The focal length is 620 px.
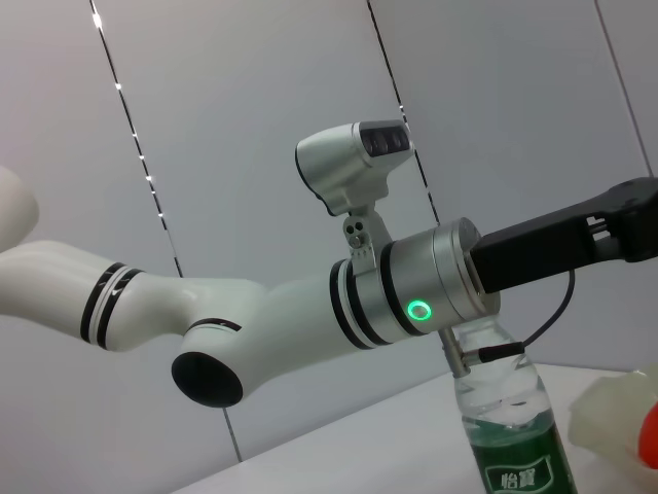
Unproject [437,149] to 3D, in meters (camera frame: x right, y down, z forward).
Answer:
(0.153, -0.148, 0.937)

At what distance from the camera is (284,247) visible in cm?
91.6

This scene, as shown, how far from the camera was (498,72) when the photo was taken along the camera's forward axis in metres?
0.773

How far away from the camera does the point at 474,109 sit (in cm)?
83.3

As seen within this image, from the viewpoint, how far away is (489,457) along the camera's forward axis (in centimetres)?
41.1

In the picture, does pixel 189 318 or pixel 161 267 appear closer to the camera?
pixel 189 318

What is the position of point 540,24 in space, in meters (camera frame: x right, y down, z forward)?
(0.225, -0.247, 0.691)

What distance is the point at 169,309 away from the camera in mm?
453

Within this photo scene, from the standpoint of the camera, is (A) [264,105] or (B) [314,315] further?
(A) [264,105]

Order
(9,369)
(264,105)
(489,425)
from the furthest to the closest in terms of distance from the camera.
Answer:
(264,105), (9,369), (489,425)

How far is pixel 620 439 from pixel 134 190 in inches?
26.23

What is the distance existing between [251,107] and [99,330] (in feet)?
1.789

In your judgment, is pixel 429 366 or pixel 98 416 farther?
pixel 429 366

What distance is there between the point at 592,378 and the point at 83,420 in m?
0.639

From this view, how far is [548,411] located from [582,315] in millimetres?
384

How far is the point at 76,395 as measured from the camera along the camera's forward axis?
818 mm

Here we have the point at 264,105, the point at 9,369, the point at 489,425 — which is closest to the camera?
the point at 489,425

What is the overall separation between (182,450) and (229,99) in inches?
19.65

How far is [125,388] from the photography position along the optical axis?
2.744 feet

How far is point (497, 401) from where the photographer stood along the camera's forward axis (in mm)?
408

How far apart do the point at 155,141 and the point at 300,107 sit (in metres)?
0.220

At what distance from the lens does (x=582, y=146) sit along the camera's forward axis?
685 mm

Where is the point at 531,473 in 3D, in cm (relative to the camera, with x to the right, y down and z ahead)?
(12.5, 14.4, 40.1)
